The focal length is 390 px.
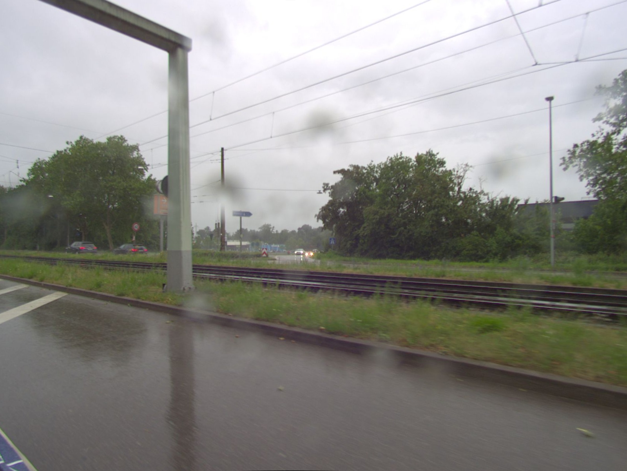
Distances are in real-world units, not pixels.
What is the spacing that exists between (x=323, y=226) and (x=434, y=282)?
40.5 meters

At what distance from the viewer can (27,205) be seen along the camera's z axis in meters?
62.9

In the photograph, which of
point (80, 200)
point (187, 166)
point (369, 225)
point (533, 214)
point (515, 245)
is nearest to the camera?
point (187, 166)

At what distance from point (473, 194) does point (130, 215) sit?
5632 cm

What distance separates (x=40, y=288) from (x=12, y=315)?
4.82 meters

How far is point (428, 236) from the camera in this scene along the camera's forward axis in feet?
123

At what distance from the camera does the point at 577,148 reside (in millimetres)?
25994

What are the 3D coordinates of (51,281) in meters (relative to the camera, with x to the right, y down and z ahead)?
(-8.77, 1.49, 12.63)

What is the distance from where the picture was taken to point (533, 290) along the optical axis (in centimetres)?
1133

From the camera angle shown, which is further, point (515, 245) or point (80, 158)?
point (80, 158)

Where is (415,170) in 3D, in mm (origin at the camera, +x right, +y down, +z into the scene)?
(11178, -6936, 43674)

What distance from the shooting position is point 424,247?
1541 inches

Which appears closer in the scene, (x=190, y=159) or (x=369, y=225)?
(x=190, y=159)

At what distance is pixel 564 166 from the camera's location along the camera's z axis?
89.7 ft

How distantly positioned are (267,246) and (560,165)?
23.8 meters

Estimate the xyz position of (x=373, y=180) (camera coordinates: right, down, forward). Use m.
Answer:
(7.23, -6.47, 47.67)

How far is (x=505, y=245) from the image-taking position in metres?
34.3

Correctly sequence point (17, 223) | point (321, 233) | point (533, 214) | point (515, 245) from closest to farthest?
point (515, 245) < point (533, 214) < point (321, 233) < point (17, 223)

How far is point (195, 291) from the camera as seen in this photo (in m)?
9.20

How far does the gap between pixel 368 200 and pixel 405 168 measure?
19.1 feet

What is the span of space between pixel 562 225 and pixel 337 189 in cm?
2391

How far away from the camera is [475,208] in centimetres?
3994
